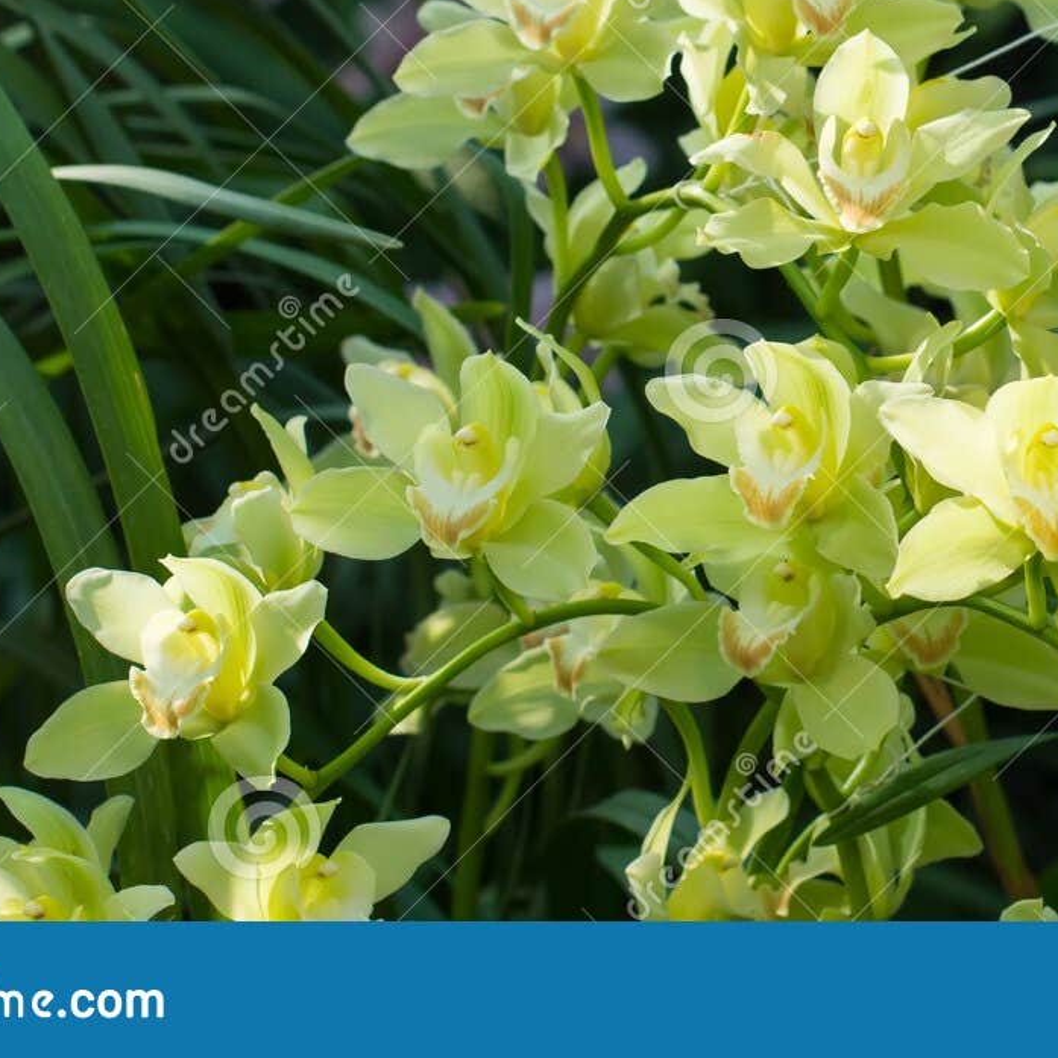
The depth of the green flower stem located at <451, 673> is 71 cm.
